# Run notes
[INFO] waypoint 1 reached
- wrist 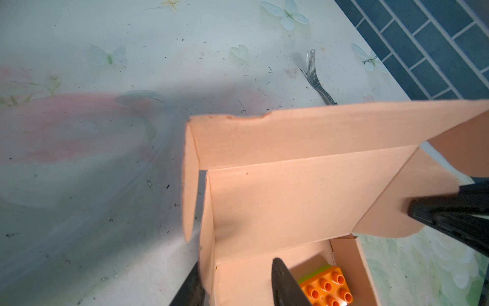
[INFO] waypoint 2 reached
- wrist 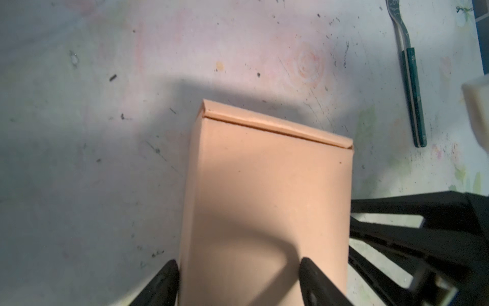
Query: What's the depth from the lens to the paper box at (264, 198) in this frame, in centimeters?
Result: approx. 9.1 centimeters
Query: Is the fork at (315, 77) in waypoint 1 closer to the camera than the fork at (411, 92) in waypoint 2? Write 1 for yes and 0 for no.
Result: 0
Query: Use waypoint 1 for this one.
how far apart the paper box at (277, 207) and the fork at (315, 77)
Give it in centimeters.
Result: approx. 31.3 centimeters
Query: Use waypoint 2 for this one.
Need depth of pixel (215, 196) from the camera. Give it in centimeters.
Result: approx. 8.2 centimeters
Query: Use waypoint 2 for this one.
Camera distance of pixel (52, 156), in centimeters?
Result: approx. 9.3 centimeters
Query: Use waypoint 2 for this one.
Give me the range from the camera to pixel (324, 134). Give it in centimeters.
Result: approx. 10.8 centimeters
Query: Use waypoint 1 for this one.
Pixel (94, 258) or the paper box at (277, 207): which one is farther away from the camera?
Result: pixel (94, 258)
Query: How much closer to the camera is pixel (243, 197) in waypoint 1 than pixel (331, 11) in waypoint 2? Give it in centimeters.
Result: 6.1 centimeters
